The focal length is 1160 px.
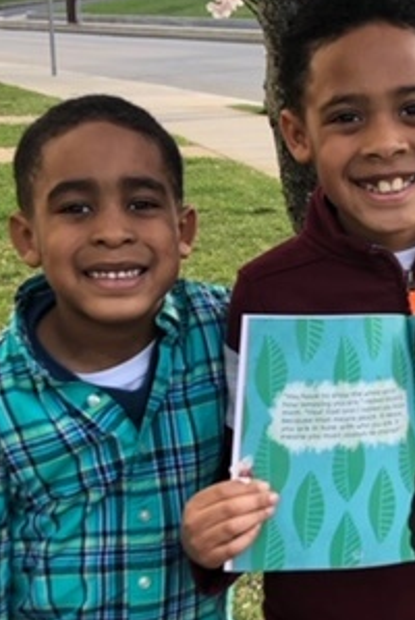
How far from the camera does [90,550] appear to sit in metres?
1.65

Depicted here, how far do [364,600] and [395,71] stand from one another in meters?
0.76

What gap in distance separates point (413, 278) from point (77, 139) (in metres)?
0.53

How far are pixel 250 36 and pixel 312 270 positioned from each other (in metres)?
33.0

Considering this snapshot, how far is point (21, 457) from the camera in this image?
5.27ft

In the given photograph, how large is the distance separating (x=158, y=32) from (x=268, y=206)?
1175 inches

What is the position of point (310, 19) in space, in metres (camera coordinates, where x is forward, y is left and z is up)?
(1.76, -0.15, 0.43)

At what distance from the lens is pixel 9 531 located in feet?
5.39

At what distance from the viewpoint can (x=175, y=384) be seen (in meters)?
1.71

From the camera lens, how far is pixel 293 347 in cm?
159

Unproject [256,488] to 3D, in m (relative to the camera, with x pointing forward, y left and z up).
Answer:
(1.52, -0.06, -0.24)

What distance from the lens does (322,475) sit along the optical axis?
1.58m

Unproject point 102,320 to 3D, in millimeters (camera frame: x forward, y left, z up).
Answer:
(1675, 149, -15)

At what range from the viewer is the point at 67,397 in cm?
164

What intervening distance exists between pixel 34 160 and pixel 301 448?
573 mm

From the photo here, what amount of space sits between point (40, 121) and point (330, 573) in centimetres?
79

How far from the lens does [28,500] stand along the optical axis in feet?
5.37

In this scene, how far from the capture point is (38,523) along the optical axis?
1.64m
